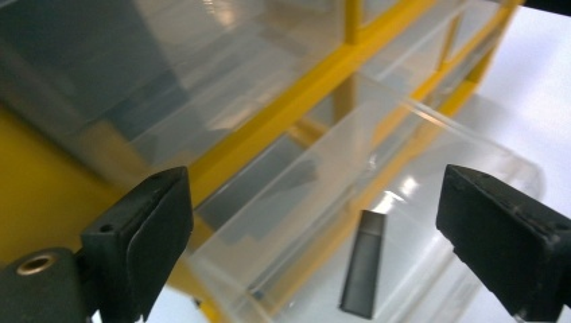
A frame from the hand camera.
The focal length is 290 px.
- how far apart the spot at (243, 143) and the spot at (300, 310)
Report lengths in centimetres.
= 21.6
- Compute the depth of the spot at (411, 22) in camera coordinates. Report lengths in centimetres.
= 16.1
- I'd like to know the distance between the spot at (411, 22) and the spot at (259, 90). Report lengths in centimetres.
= 10.4
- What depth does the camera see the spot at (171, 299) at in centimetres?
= 29.5
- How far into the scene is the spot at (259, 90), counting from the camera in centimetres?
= 11.6
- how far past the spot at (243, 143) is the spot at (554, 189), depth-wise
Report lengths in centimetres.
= 18.5
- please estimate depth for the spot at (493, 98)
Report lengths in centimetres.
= 37.7
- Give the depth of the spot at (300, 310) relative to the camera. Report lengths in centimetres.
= 27.2
